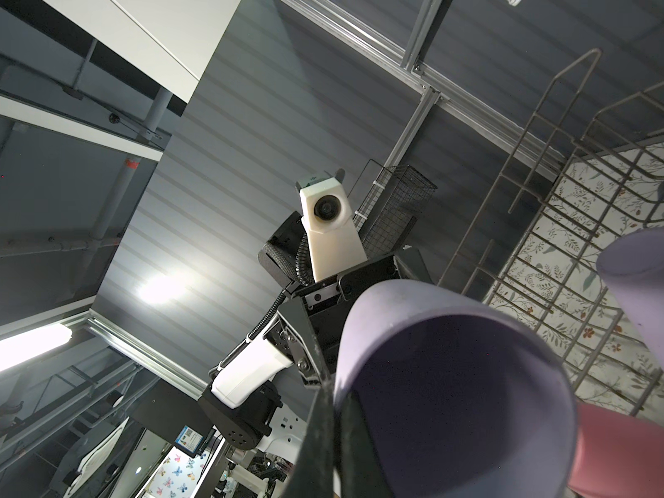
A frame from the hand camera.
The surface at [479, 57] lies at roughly 58 cm from the camera.
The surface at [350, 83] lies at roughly 74 cm from the camera.
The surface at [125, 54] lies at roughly 163 cm from the camera.
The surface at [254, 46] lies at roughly 75 cm from the camera.
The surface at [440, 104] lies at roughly 73 cm from the camera.
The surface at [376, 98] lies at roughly 74 cm from the camera.
